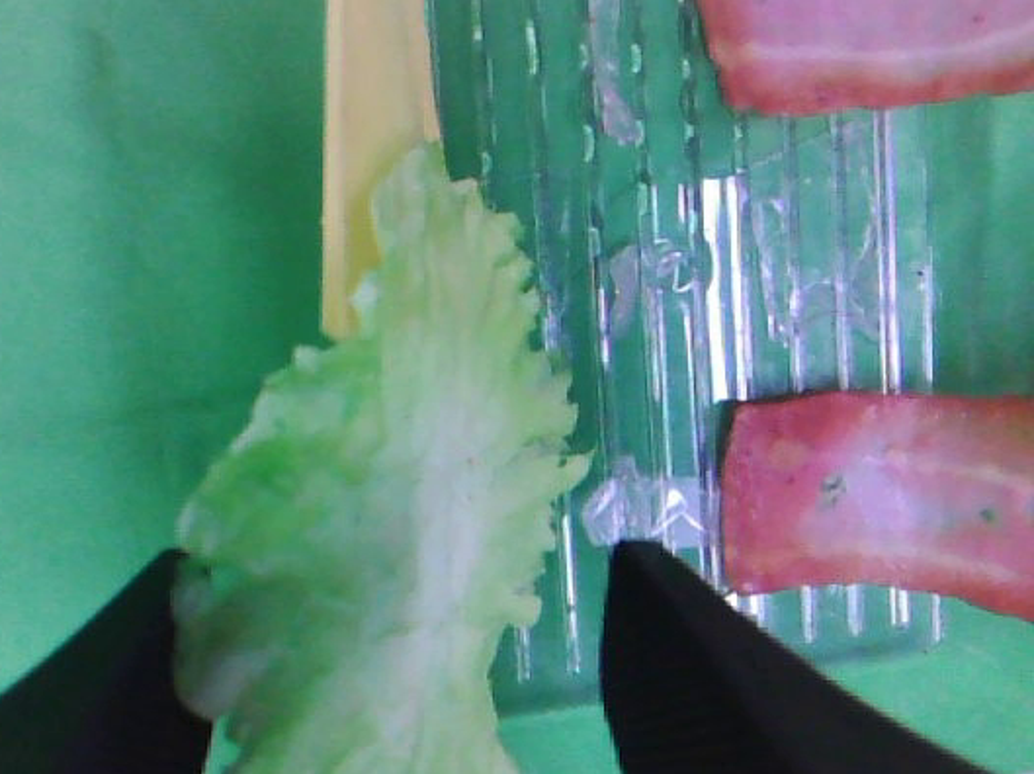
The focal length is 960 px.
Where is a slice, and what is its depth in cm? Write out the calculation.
Pixel: (905, 491)
Edge pixels: (876, 581), (881, 395)
Size in the image = sqrt((881 - 876)**2 + (581 - 395)**2) = 186 px
Physical size ~ 4.1 cm
Distance from the camera = focal length * physical size / size in the image = 960 * 4.1 / 186 = 21.2 cm
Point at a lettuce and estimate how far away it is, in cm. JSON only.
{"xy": [366, 534], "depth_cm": 11.7}
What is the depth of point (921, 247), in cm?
21.4
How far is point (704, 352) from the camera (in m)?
0.208
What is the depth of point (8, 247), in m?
0.185
